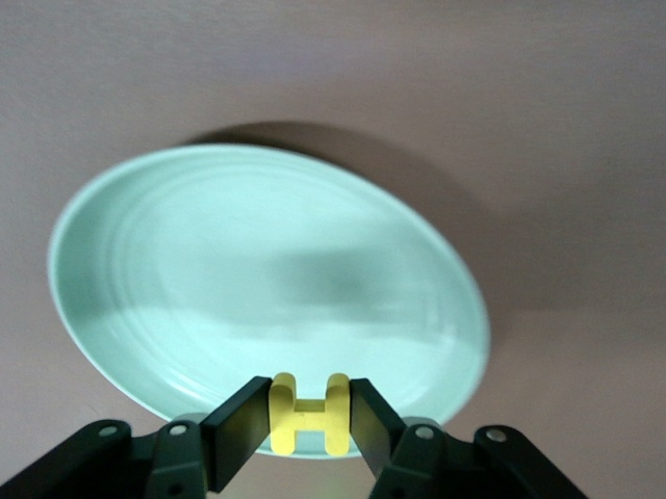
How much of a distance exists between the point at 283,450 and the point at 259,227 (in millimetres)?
90

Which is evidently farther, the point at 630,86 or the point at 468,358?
the point at 468,358

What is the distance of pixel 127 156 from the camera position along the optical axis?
168 mm

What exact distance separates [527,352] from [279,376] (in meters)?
0.133

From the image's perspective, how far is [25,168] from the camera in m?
0.179

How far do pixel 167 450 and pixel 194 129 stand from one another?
115mm

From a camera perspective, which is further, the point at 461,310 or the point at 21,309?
the point at 21,309

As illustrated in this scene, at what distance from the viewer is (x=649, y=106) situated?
0.133 m

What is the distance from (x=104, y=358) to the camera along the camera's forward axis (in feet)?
0.701

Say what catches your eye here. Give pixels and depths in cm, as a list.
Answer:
- pale green plate (136,261): 19.4 cm

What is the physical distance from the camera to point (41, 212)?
19.3cm

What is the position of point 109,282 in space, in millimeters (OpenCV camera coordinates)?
(-113, 14, 200)

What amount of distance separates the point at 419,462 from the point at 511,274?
4.32 inches

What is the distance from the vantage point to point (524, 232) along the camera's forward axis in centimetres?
16.7

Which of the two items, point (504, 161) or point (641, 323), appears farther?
point (641, 323)

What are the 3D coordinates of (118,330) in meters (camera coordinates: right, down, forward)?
(-0.117, 0.041, 0.215)

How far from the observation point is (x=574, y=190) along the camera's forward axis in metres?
0.153

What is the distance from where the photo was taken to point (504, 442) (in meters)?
0.102
